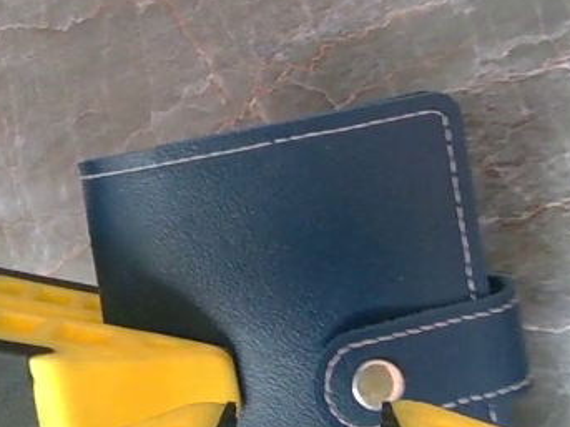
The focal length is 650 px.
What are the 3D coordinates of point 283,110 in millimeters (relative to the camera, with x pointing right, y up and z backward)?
(0, 28, -179)

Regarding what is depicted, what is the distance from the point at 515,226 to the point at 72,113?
163mm

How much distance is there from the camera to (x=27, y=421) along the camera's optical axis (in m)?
0.104

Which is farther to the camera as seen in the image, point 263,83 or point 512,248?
point 263,83

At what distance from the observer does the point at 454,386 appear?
4.69 inches

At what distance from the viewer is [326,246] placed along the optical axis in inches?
4.76

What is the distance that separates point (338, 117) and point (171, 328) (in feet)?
0.171

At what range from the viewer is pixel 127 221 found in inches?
5.00

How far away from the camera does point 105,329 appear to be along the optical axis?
0.124 meters

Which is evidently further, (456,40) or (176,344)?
(456,40)

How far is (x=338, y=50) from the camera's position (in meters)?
0.165

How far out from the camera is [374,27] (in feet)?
0.516

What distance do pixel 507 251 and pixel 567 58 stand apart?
0.044 metres

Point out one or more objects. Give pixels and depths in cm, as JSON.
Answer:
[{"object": "snap", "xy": [378, 381], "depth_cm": 11.9}, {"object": "closing strap", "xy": [466, 349], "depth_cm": 11.8}]

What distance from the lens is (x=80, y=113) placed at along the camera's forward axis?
0.233 metres

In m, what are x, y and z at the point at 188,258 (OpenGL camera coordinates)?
(-0.018, -0.008, -0.125)

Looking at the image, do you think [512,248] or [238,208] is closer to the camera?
[238,208]
